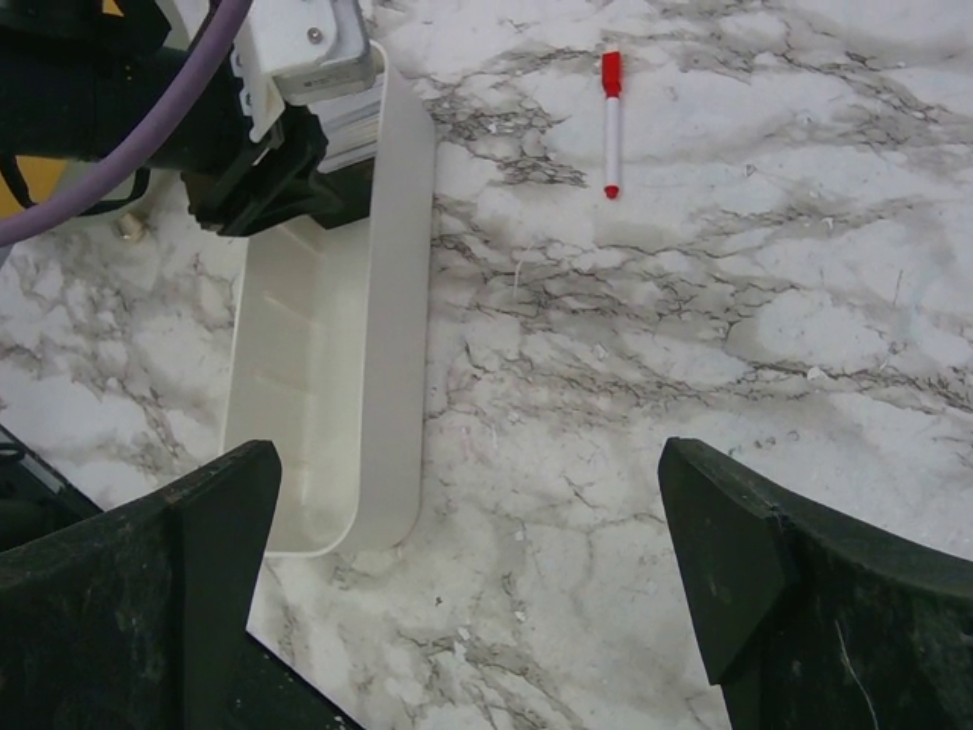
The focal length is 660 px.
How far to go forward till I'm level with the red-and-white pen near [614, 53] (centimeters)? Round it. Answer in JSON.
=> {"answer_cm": 37}
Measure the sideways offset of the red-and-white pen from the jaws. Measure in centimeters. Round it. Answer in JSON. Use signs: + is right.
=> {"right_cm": 9}
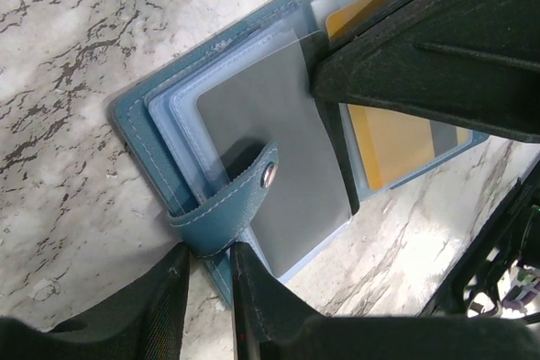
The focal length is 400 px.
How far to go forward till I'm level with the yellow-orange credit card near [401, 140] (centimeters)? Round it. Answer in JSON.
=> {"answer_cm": 5}
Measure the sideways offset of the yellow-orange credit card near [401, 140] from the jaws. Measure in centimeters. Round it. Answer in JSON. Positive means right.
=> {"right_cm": 8}
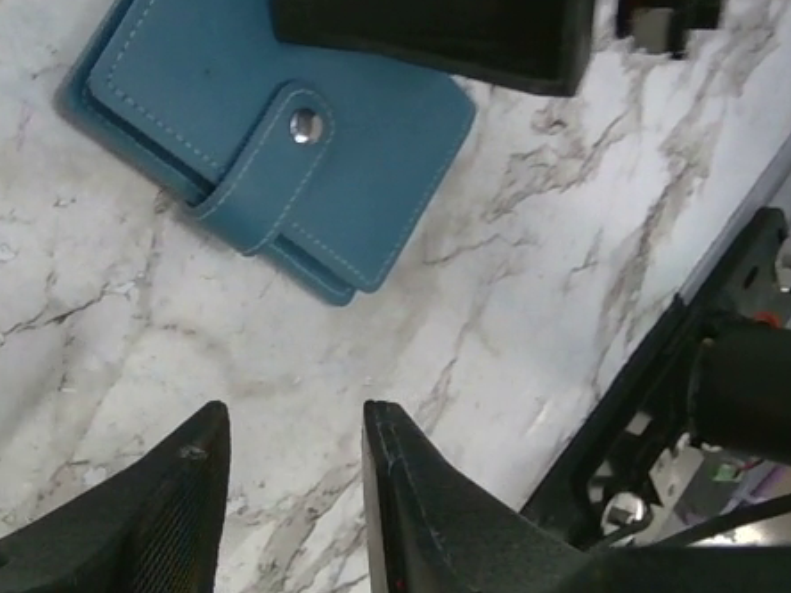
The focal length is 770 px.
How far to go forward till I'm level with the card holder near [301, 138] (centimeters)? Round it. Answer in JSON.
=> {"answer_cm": 9}
